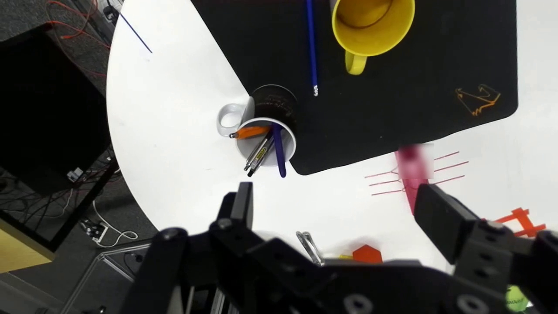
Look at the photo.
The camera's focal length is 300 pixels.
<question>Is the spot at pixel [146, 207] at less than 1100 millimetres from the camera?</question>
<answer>Yes.</answer>
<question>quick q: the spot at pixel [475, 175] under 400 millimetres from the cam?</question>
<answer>No.</answer>
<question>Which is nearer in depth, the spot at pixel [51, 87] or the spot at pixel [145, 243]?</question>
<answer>The spot at pixel [51, 87].</answer>
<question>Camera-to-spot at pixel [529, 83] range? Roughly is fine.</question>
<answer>433 millimetres.</answer>
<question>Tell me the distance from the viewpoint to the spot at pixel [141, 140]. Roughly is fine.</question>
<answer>594 millimetres.</answer>
